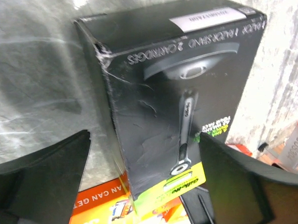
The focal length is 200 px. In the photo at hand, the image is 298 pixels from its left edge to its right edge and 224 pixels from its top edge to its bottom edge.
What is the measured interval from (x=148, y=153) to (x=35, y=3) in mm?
109

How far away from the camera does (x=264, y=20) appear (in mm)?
105

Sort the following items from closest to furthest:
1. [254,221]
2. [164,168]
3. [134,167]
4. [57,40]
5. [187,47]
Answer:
[254,221], [187,47], [57,40], [134,167], [164,168]

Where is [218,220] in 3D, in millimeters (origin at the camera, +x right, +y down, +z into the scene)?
(38, 59, 104)

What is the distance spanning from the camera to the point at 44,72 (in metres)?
0.125

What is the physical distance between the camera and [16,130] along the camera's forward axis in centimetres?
14.1

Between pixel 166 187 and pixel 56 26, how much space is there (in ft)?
0.525

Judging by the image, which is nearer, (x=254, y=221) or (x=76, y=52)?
(x=254, y=221)

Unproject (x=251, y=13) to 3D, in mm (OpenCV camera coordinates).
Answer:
(57, -54, 105)

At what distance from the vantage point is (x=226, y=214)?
9.4cm

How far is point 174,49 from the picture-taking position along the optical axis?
0.092 m

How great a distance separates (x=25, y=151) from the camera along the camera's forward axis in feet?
0.506

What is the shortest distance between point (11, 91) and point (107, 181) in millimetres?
147

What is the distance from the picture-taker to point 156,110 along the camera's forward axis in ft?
0.371

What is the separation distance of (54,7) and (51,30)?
0.013 m

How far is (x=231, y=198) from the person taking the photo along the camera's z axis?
0.088 meters

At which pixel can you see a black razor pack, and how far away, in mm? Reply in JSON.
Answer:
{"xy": [177, 96], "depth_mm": 113}

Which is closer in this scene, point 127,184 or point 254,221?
point 254,221
